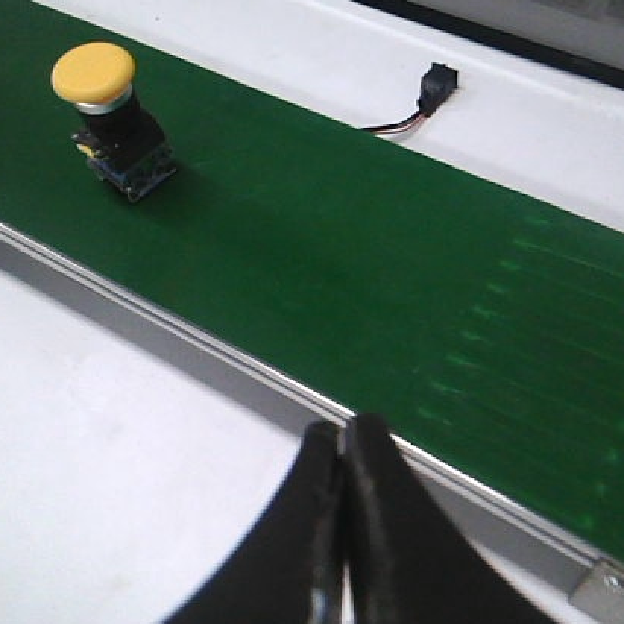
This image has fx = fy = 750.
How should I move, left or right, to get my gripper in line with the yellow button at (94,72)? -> left
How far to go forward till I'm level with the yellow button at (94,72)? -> 9.9 inches
